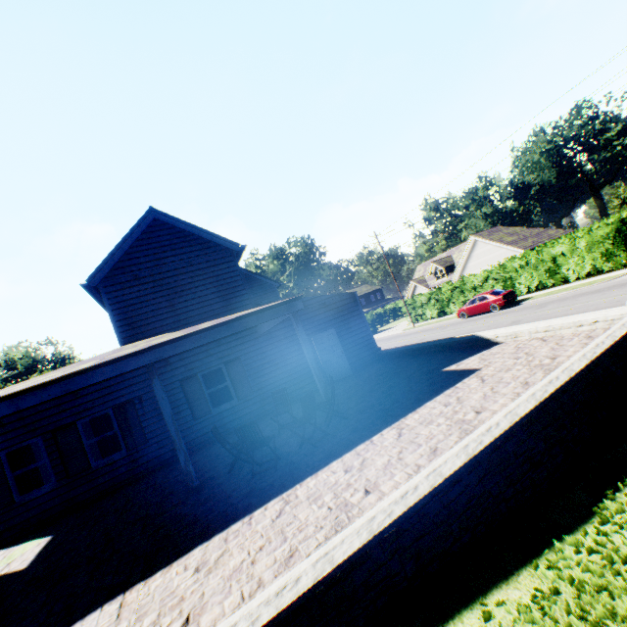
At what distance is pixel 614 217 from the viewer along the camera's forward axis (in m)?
36.1

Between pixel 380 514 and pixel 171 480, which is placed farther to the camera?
pixel 171 480

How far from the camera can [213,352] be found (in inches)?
493

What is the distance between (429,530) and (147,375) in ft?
35.9

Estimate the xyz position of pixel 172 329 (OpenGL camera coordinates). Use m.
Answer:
(-5.44, -0.63, -12.13)

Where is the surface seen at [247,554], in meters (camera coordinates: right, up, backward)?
(-0.87, -3.16, -4.12)

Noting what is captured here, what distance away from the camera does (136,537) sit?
6.00 metres

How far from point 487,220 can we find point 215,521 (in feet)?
298

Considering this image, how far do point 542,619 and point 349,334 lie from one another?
12.6m

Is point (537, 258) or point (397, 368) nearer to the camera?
point (397, 368)

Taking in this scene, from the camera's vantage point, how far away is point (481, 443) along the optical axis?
12.9 feet

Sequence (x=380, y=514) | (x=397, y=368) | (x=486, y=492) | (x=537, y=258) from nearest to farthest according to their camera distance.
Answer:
(x=380, y=514)
(x=486, y=492)
(x=397, y=368)
(x=537, y=258)

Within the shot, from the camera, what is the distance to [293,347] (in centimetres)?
1384

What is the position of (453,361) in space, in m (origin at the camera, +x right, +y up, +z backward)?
(4.21, -1.43, -9.45)

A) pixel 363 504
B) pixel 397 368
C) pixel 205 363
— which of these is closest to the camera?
pixel 363 504

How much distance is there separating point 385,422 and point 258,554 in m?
3.61

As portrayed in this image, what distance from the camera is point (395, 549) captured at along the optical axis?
321 cm

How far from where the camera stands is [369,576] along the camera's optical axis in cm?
306

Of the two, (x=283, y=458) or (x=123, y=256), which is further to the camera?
(x=123, y=256)

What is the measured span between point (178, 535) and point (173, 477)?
4108 mm

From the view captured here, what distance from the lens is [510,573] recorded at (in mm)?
3072

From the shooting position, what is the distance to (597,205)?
73438 mm

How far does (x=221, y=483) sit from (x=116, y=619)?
320 cm
